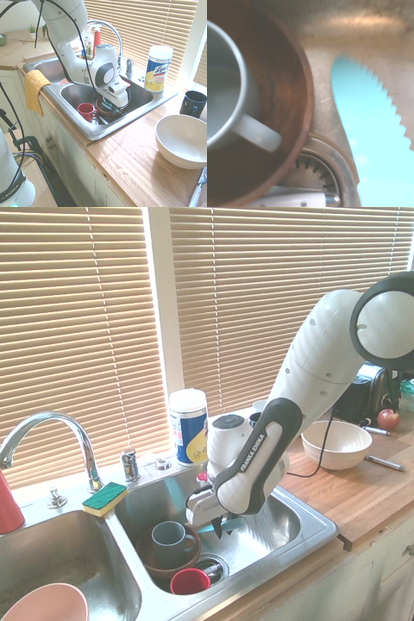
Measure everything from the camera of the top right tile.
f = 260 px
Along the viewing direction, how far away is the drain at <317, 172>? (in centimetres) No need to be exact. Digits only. 25
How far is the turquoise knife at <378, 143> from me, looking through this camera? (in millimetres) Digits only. 251
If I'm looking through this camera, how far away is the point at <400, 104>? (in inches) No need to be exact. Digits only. 10
